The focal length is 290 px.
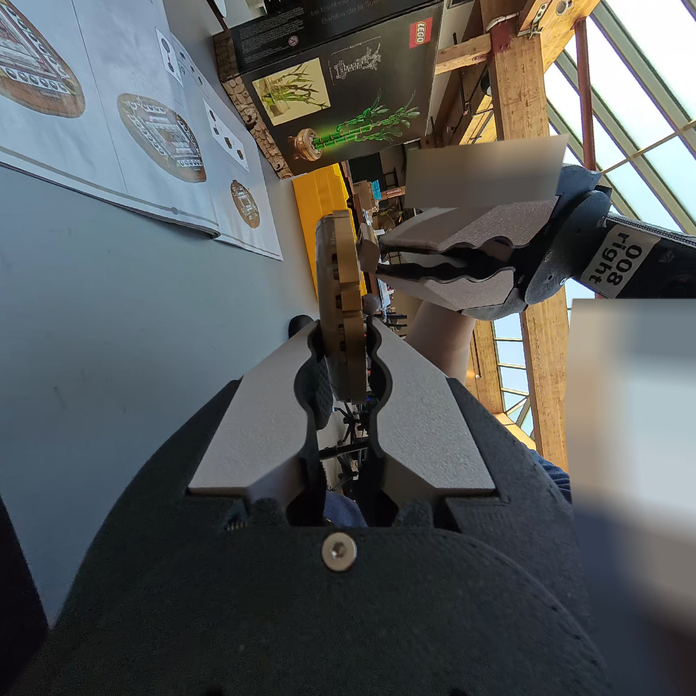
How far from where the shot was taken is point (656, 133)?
4144 mm

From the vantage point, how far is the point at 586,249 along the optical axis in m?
0.193

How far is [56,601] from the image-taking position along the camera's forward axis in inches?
4.33

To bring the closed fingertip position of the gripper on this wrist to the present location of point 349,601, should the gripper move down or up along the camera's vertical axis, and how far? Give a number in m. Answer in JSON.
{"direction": "down", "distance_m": 0.053}

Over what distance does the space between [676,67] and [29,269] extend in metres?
6.284

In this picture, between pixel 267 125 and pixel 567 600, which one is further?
pixel 267 125

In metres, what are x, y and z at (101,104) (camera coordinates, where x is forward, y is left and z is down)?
(0.167, 0.141, -0.139)

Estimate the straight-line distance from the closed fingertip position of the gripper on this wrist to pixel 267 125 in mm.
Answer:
412

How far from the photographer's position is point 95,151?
0.160 m

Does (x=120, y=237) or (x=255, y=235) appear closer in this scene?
(x=120, y=237)

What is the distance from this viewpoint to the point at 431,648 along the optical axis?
0.132 ft

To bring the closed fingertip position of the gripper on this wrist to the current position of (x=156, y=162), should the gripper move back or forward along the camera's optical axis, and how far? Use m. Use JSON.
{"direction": "forward", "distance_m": 0.044}

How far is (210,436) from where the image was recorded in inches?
2.98

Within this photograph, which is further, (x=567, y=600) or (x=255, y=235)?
(x=255, y=235)

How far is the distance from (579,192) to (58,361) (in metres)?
0.270

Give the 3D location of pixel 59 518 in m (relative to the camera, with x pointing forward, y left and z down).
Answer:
(0.116, 0.114, 0.068)

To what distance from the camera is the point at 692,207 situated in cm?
436.9

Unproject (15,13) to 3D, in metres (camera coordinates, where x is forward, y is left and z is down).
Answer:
(0.133, 0.151, -0.152)

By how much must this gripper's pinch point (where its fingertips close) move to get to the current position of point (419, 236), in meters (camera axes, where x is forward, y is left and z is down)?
(-0.019, -0.033, -0.036)

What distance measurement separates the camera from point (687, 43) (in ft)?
10.796

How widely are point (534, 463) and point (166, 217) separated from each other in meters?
0.244

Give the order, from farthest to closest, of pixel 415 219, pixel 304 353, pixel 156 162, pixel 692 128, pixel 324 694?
pixel 692 128
pixel 156 162
pixel 415 219
pixel 304 353
pixel 324 694

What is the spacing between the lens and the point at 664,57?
354.6 centimetres

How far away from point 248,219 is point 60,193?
0.228 meters

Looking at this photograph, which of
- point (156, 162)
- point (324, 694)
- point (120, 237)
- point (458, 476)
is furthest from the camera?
point (156, 162)

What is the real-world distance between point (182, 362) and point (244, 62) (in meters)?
0.370

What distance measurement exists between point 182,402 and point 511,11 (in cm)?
595.2
